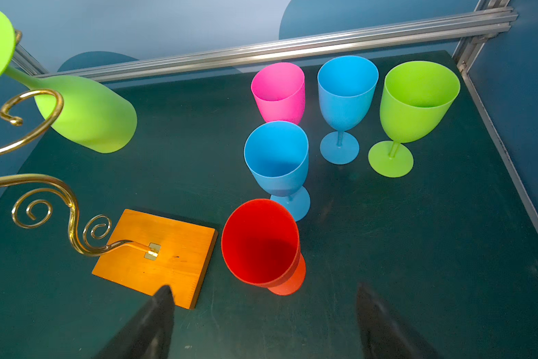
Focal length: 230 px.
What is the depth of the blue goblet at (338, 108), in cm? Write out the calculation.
True size ≈ 18.1 cm
Edge pixels: (325, 159), (353, 56)
Size in pixels = √((353 − 325)² + (159 − 56)²) = 107 px
Distance = focal length × true size / size in pixels = 230 × 18.1 / 107 = 38.9 cm
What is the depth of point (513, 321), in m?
0.288
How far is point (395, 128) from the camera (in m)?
0.329
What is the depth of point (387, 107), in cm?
31.6
